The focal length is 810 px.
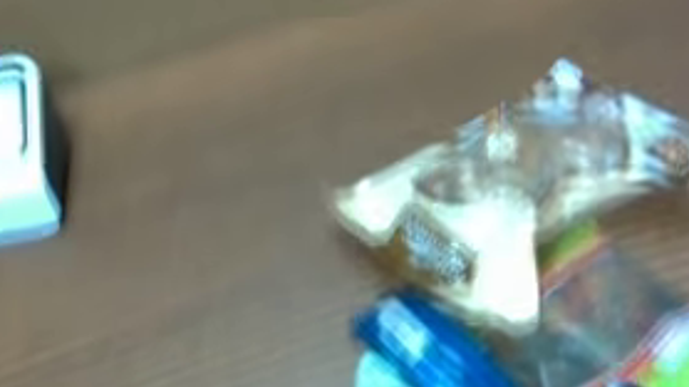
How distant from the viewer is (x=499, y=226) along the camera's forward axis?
0.522m

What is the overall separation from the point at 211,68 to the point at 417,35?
0.592 feet

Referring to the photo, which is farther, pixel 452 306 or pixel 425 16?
pixel 425 16

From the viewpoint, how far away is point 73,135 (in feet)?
2.260

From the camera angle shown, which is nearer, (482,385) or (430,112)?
(482,385)

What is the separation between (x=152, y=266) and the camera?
598 millimetres

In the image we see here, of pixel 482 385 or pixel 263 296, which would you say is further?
pixel 263 296

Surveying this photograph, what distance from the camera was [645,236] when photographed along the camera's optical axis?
55.9cm

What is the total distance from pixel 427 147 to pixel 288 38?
0.576 ft

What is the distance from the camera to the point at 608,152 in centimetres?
52.2

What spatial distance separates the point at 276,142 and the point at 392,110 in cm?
9.5

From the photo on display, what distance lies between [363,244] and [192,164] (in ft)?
0.529

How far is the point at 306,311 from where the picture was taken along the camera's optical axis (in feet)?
1.841

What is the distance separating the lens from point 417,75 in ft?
2.194

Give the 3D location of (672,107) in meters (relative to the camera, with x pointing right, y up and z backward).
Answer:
(0.226, 0.062, -0.613)

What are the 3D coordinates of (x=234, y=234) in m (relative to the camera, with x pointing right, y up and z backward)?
(-0.084, -0.030, -0.605)

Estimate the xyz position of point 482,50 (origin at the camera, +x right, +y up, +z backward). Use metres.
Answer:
(0.108, 0.116, -0.672)

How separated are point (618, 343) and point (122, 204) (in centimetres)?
36.7

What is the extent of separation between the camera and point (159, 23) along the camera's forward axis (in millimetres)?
712

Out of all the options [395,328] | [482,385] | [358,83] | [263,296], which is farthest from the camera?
[358,83]

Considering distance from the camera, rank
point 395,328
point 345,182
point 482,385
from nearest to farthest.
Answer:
1. point 482,385
2. point 395,328
3. point 345,182

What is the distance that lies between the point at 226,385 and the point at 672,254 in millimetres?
294

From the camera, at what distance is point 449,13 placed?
2.301ft
